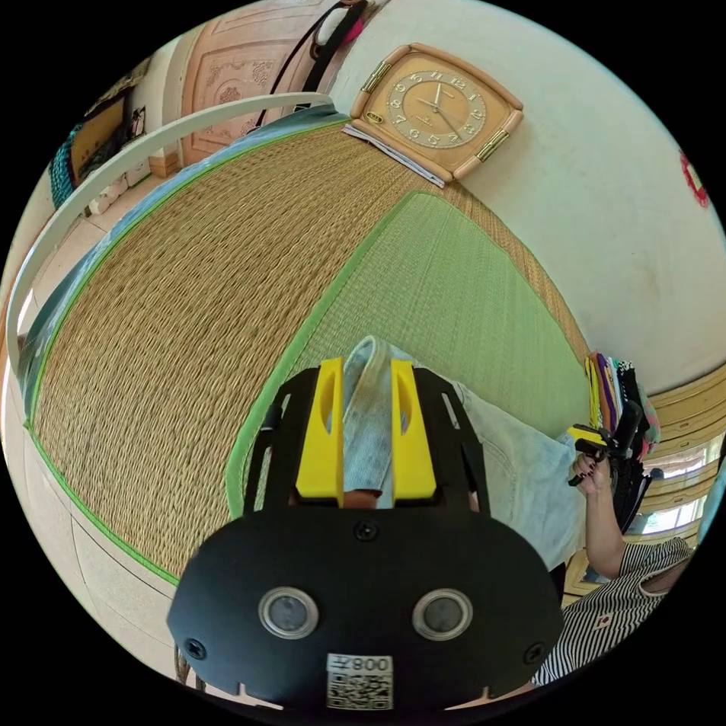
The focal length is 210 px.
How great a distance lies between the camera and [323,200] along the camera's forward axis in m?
0.282

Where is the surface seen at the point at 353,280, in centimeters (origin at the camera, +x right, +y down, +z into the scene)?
(-1.3, -10.3, 25.9)

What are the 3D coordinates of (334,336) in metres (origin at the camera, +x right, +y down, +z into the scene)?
(-0.031, -0.029, 0.229)

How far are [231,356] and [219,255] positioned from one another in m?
0.125

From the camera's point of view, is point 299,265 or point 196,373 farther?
point 299,265

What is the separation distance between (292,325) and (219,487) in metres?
0.171

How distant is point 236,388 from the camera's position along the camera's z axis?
0.579ft

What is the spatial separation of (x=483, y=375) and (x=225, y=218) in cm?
44.4

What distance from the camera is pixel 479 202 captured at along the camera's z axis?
0.548 m

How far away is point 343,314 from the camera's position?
241 millimetres

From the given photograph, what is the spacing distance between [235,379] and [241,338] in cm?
4.1

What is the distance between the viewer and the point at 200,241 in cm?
19.0

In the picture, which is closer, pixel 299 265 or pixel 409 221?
pixel 299 265

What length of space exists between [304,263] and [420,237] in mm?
232

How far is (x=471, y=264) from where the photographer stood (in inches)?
15.56

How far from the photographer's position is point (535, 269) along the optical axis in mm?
595

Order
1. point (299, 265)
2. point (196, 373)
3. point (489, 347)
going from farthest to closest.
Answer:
point (489, 347), point (299, 265), point (196, 373)

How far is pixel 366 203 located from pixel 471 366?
0.328 meters

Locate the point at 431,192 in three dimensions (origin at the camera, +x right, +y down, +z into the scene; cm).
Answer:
(17.1, -43.5, 43.0)

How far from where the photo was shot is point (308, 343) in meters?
0.215

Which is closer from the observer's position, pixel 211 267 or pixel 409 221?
pixel 211 267

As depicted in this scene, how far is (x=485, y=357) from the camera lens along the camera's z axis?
33.4cm

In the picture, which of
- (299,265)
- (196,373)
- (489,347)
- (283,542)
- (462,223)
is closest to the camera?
(283,542)
